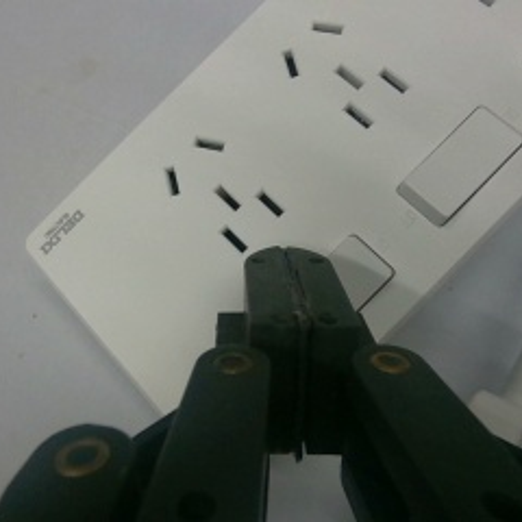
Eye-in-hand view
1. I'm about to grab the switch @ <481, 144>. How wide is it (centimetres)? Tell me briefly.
1.3 cm wide.
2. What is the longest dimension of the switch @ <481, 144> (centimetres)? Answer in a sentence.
It's about 3.0 cm long.
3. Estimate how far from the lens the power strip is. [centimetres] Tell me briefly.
Somewhere near 11.9 cm.
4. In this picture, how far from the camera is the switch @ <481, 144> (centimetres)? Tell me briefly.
Looks like 11.3 cm.
